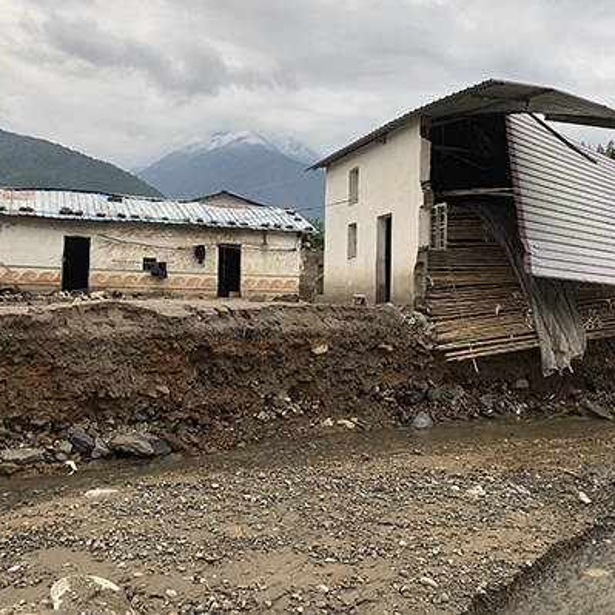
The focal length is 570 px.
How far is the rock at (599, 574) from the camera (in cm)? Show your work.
Edges: (584, 572), (610, 574)
True size: about 26.1 cm
Size in pixels = sqrt((610 - 584)^2 + (574 - 572)^2) = 26 px
Distance = focal length * true size / size in pixels = 570 * 26.1 / 26 = 572.2 cm
